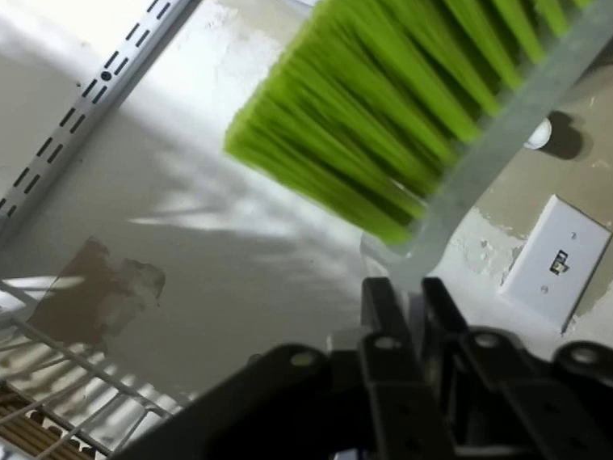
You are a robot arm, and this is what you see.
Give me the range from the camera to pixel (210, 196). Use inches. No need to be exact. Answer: Approximately 21 inches.
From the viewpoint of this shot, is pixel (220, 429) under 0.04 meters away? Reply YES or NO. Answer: NO.
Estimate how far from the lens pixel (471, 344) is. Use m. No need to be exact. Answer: Close to 0.13 meters.
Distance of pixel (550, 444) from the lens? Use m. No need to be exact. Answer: Depth: 0.09 meters.
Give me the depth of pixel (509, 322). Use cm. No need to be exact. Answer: Depth: 54 centimeters.
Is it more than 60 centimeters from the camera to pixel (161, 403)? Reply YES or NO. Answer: NO.
